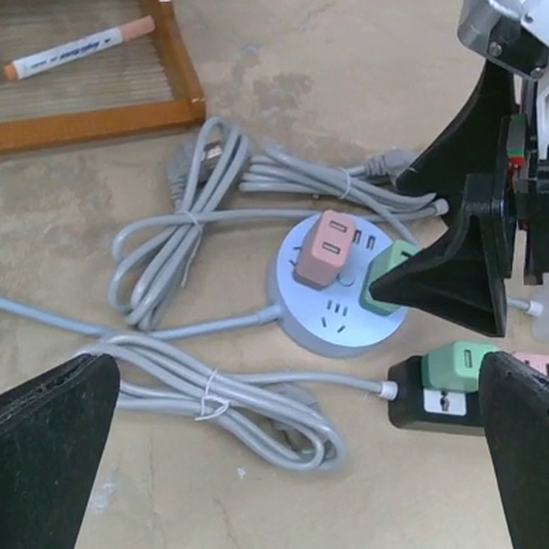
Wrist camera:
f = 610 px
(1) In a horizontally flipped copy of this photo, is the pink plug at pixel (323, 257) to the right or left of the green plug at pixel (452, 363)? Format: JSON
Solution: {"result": "right"}
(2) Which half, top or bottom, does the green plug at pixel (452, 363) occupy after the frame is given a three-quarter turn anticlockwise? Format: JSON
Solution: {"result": "bottom"}
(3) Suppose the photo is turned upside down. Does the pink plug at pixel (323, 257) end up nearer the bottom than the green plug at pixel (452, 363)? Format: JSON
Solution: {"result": "yes"}
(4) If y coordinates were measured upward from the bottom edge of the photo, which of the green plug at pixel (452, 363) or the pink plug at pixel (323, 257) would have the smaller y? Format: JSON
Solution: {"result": "the green plug"}
